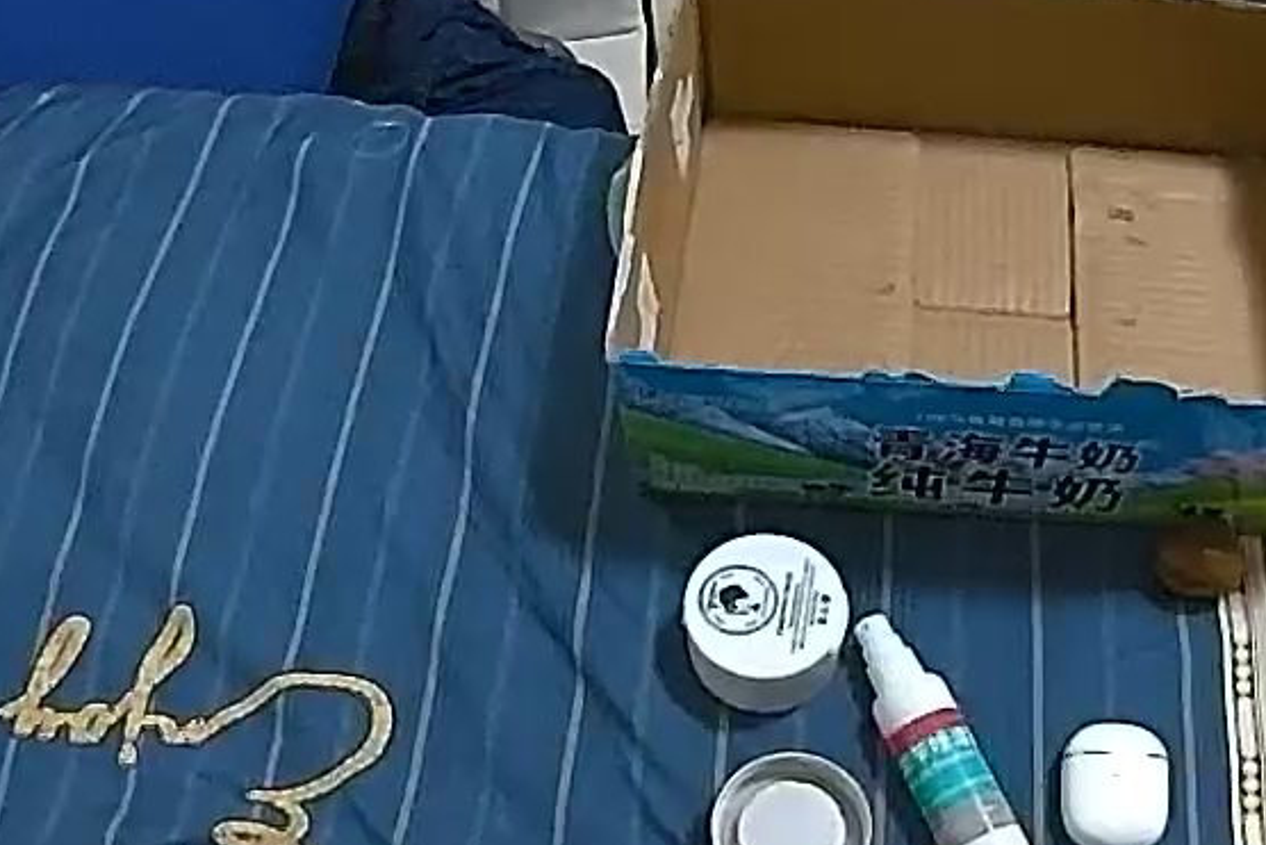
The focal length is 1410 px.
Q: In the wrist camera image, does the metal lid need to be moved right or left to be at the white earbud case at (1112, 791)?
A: Right.
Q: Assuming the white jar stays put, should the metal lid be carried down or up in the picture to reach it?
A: Up.
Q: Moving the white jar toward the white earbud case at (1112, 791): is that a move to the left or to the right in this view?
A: Right.
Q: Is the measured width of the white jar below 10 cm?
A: Yes.
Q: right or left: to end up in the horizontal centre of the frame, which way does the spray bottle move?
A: Left.
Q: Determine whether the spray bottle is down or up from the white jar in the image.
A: Down.
